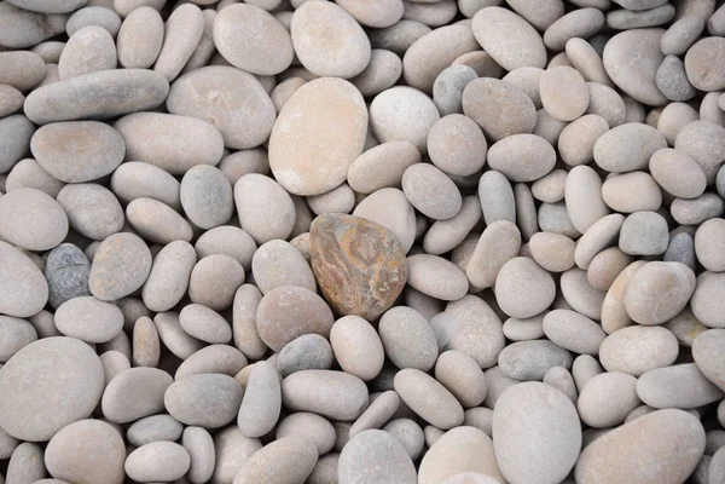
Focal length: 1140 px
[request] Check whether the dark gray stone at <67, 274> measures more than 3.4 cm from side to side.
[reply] No.
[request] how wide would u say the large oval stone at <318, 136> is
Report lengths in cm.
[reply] 5.1 cm.
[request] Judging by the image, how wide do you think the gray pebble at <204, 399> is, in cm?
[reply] 2.7 cm.
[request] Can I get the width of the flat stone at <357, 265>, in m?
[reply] 0.049 m.
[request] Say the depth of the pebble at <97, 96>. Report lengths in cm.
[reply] 63.2 cm.
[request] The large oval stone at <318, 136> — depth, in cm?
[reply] 65.9 cm.
